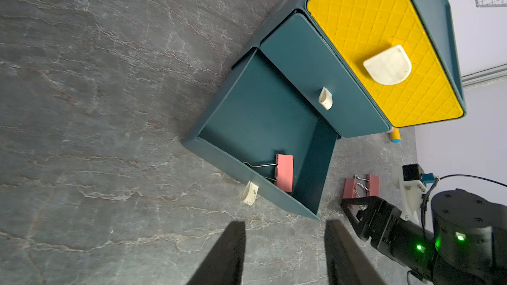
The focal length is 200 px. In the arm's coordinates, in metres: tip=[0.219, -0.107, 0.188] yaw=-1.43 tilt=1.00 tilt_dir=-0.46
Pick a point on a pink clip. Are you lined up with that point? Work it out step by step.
Pink clip: pixel (284, 160)
Going straight down, the gripper lands at: (282, 230)
Error right in the picture ~ 0.141 m
Error up in the picture ~ 0.052 m
Picture right, in the arm's axes = (cos(yaw), sin(yaw)) = (cos(-1.43), sin(-1.43)) = (0.140, -0.990)
Picture up, in the arm's axes = (-sin(yaw), cos(yaw)) = (0.990, 0.140)
Move = error right * picture right + error up * picture up = 0.141 * (0.140, -0.990) + 0.052 * (0.990, 0.140) = (0.071, -0.132) m
Goal = tip + move = (0.219, -0.107) + (0.071, -0.132) = (0.290, -0.239) m
Length of the move = sqrt(0.071**2 + (-0.132)**2) = 0.150 m
Lined up (within 0.02 m)? 0.150 >= 0.02, so no
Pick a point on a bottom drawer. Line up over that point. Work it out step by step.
Bottom drawer: pixel (258, 121)
Going straight down, the gripper lands at: (282, 230)
Error right in the picture ~ 0.100 m (as if seen from straight overhead; perspective puts the point's pixel left of the landing spot)
Error up in the picture ~ 0.105 m
Picture right, in the arm's axes = (cos(yaw), sin(yaw)) = (cos(-1.43), sin(-1.43)) = (0.140, -0.990)
Picture up, in the arm's axes = (-sin(yaw), cos(yaw)) = (0.990, 0.140)
Move = error right * picture right + error up * picture up = 0.100 * (0.140, -0.990) + 0.105 * (0.990, 0.140) = (0.118, -0.084) m
Goal = tip + move = (0.219, -0.107) + (0.118, -0.084) = (0.337, -0.191) m
Length of the move = sqrt(0.118**2 + (-0.084)**2) = 0.145 m
Lined up before the move (within 0.02 m)? 0.145 >= 0.02, so no
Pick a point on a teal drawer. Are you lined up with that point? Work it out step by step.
Teal drawer: pixel (296, 49)
Going straight down, the gripper lands at: (282, 230)
Error right in the picture ~ 0.067 m
Error up in the picture ~ 0.149 m
Picture right, in the arm's axes = (cos(yaw), sin(yaw)) = (cos(-1.43), sin(-1.43)) = (0.140, -0.990)
Picture up, in the arm's axes = (-sin(yaw), cos(yaw)) = (0.990, 0.140)
Move = error right * picture right + error up * picture up = 0.067 * (0.140, -0.990) + 0.149 * (0.990, 0.140) = (0.157, -0.045) m
Goal = tip + move = (0.219, -0.107) + (0.157, -0.045) = (0.376, -0.152) m
Length of the move = sqrt(0.157**2 + (-0.045)**2) = 0.163 m
Lined up (within 0.02 m)? 0.163 >= 0.02, so no
